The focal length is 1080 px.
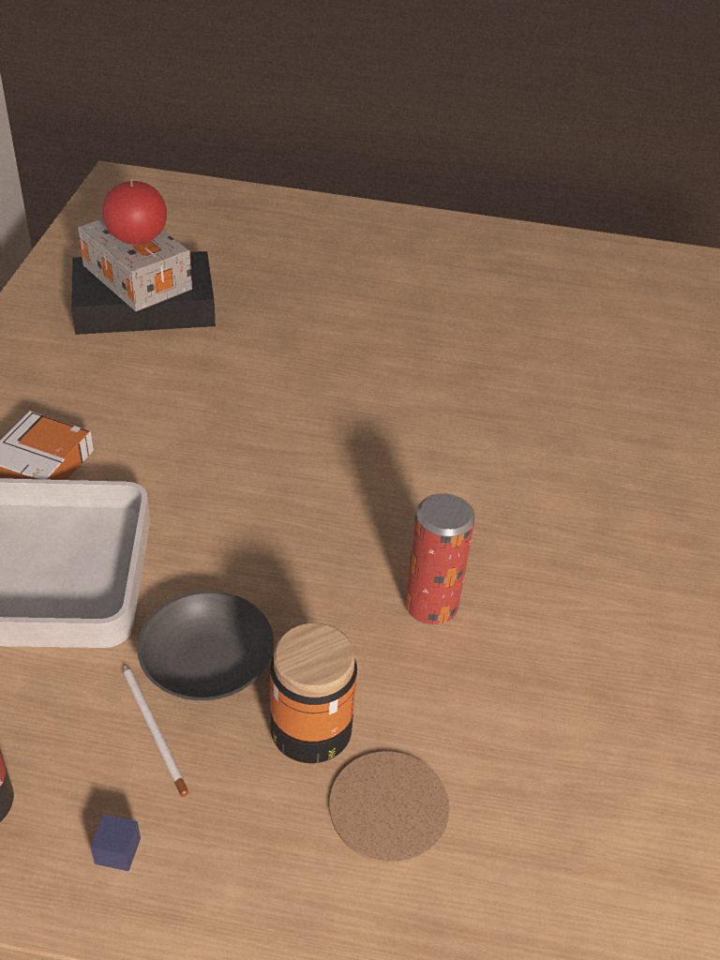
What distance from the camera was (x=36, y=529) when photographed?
109.9 cm

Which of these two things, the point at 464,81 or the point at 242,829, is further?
the point at 464,81

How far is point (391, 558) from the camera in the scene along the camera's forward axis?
1102 millimetres

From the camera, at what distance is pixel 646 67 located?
4.06 meters

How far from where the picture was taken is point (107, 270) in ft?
4.35

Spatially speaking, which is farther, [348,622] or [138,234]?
[138,234]

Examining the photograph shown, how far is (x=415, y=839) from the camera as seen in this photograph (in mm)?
877

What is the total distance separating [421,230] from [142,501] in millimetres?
683

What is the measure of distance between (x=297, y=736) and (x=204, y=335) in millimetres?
623

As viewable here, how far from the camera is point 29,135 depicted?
3.41 meters

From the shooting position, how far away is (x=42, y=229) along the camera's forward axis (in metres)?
3.03

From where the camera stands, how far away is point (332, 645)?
34.56 inches

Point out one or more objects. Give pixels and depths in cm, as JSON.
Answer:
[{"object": "jar", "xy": [312, 693], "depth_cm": 85.3}, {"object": "can", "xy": [439, 558], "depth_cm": 97.1}]

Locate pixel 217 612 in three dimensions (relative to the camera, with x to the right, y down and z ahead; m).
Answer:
(-0.135, 0.126, 1.021)

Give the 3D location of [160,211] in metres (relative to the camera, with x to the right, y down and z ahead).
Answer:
(-0.238, -0.320, 1.285)

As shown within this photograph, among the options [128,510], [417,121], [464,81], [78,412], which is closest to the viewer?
[128,510]

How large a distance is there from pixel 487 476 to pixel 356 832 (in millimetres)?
454

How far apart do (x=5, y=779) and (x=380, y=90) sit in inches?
132.40
